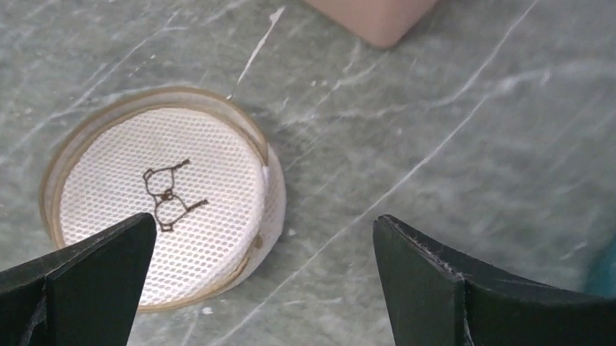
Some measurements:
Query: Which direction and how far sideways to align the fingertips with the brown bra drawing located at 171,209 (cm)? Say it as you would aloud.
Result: seven centimetres left
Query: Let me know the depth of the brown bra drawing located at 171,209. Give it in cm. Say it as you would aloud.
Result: twenty-eight centimetres
